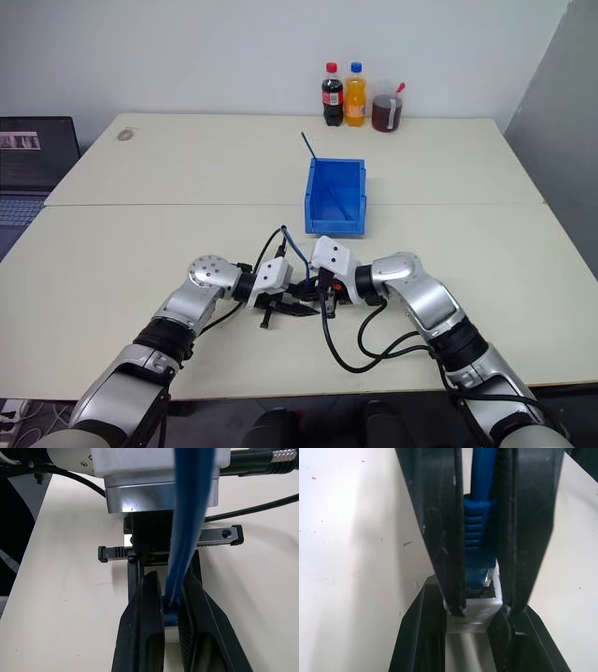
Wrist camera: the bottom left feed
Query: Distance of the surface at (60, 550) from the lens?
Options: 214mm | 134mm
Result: 214mm
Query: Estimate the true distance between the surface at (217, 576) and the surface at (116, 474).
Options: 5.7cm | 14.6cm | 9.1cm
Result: 14.6cm
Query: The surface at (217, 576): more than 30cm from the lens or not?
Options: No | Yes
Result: No
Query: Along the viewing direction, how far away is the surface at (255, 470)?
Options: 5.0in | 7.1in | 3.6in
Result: 3.6in
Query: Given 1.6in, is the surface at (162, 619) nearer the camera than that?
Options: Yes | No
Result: No
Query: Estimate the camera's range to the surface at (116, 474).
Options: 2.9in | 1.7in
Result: 2.9in
